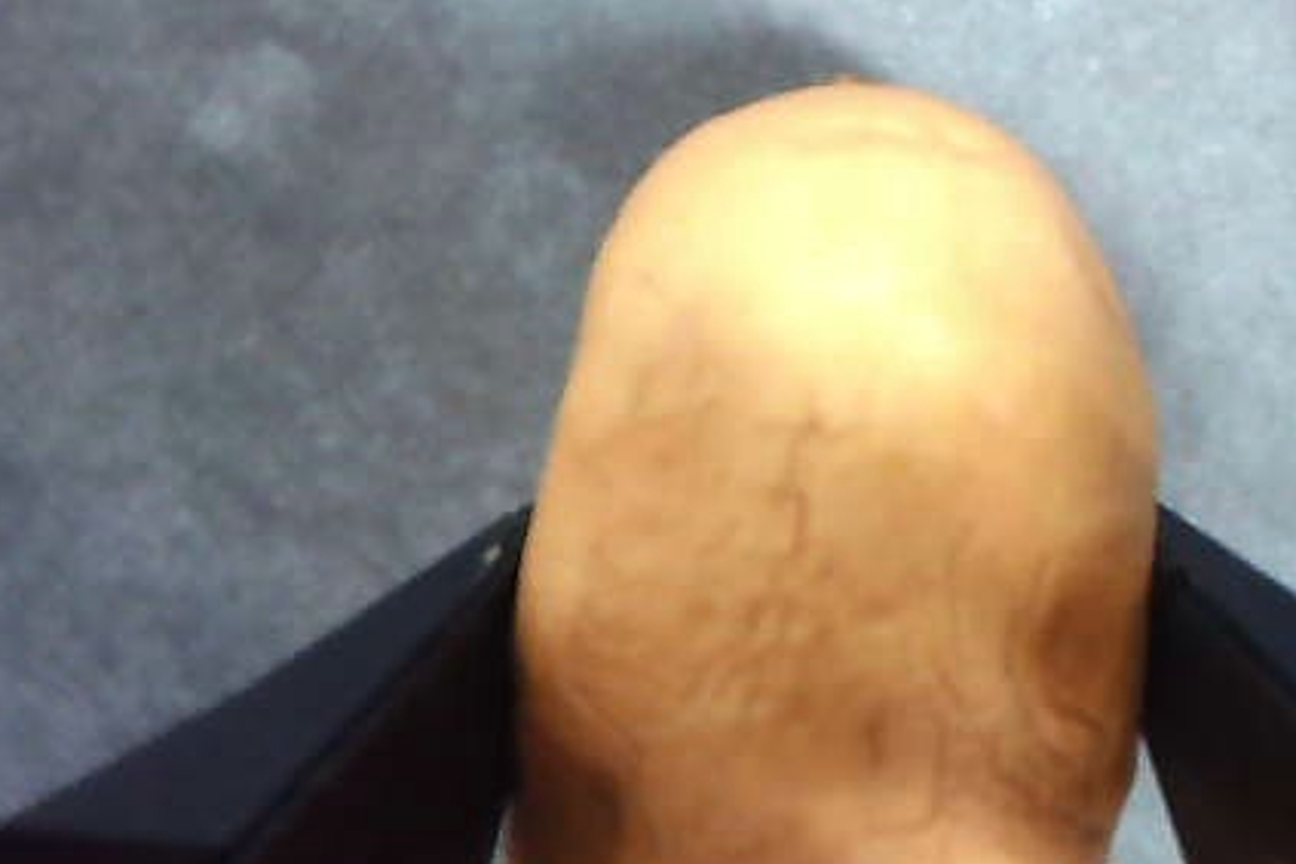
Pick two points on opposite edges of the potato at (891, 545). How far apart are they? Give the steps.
Actual size ≈ 4.9 cm
Edge pixels: (527, 536), (1149, 552)
Apparent size = sqrt((1149 - 527)^2 + (552 - 536)^2) = 622 px
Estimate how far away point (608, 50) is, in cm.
17.6
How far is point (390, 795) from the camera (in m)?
0.093
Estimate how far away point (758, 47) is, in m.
0.176
